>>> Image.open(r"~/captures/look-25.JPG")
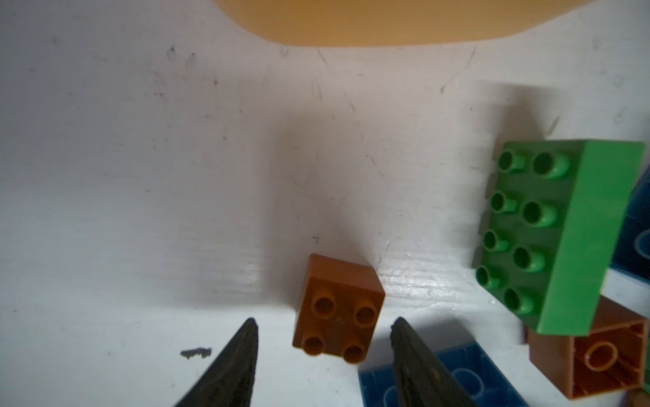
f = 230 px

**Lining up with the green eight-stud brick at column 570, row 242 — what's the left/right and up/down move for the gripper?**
To aim the arm at the green eight-stud brick at column 570, row 242, jog it 3.3 in to the right and 1.6 in up.

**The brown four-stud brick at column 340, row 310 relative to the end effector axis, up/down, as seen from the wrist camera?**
From the hand camera's perspective, the brown four-stud brick at column 340, row 310 is offset from the gripper centerline by 0.4 in up.

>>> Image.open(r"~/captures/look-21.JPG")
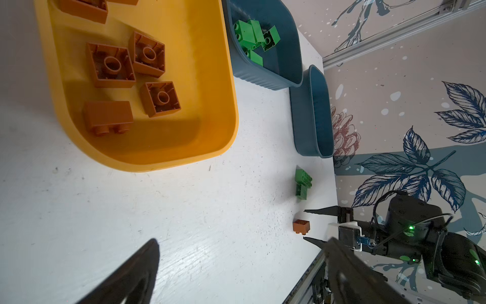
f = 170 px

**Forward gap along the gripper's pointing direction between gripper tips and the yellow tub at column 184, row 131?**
The fingertips would draw level with the yellow tub at column 184, row 131 after a forward move of 6.1 in.

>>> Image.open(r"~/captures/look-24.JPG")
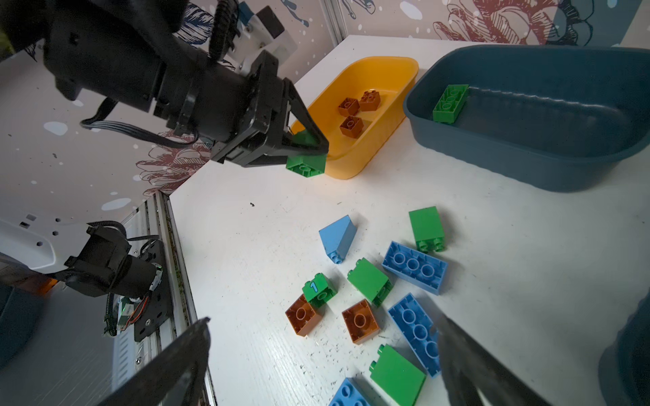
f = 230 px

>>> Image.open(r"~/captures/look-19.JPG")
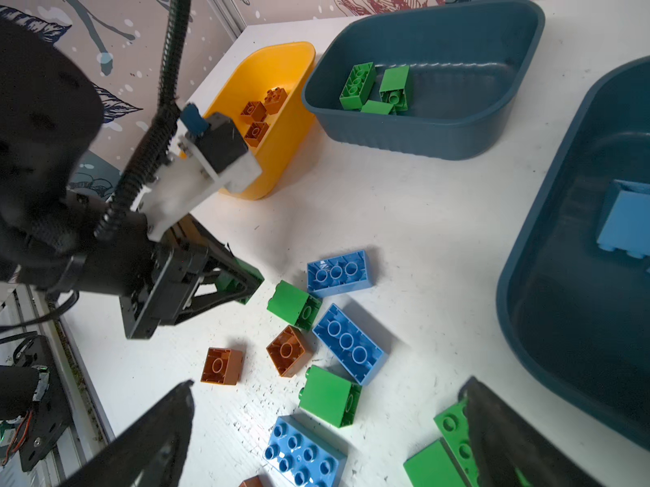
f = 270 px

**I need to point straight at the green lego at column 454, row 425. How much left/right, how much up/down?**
For a straight-on approach to the green lego at column 454, row 425, shift the end effector 3.4 in to the right and 4.1 in down.

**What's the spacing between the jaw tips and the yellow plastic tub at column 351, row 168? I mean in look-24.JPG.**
The separation between the fingertips and the yellow plastic tub at column 351, row 168 measures 11.6 in.

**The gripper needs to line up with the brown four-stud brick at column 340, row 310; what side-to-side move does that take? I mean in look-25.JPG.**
The horizontal offset in the image from the tool tip to the brown four-stud brick at column 340, row 310 is 0.3 in to the right.

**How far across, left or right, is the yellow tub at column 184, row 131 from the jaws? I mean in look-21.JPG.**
The horizontal offset in the image from the tool tip to the yellow tub at column 184, row 131 is 3.0 in to the left.

